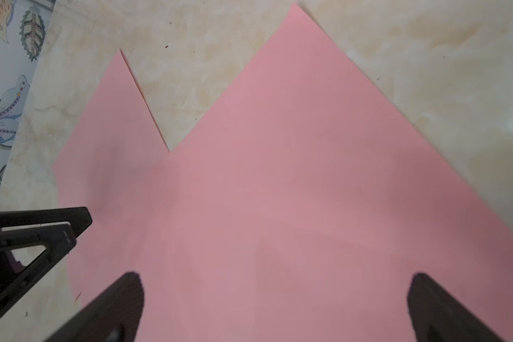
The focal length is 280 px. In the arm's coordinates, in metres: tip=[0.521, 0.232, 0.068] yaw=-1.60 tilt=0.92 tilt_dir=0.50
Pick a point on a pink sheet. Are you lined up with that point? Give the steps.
Pink sheet: at (277, 231)
Where the gripper would land, going straight down: (337, 272)
Error right in the image ≈ -0.037 m
Error up in the image ≈ 0.017 m
Image right, in the arm's axes = (cos(yaw), sin(yaw)) = (cos(-1.60), sin(-1.60)) = (-0.029, -1.000)
Image up, in the arm's axes = (-sin(yaw), cos(yaw)) = (1.000, -0.029)
Move = error right × image right + error up × image up = -0.037 × (-0.029, -1.000) + 0.017 × (1.000, -0.029) = (0.018, 0.037) m
New position = tip + move = (0.521, 0.232) + (0.018, 0.037) = (0.539, 0.269) m
Length of the move = √(0.018² + 0.037²) = 0.041 m
Lined up (within 0.02 m)? 0.041 ≥ 0.02, so no
